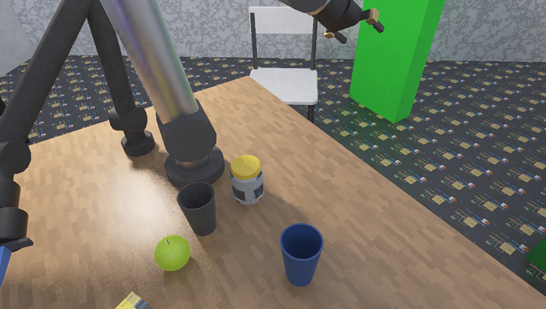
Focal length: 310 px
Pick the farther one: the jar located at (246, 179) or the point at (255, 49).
the point at (255, 49)
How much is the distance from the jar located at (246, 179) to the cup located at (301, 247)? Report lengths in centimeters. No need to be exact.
approximately 17 cm
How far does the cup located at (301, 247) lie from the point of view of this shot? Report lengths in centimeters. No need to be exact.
approximately 54 cm
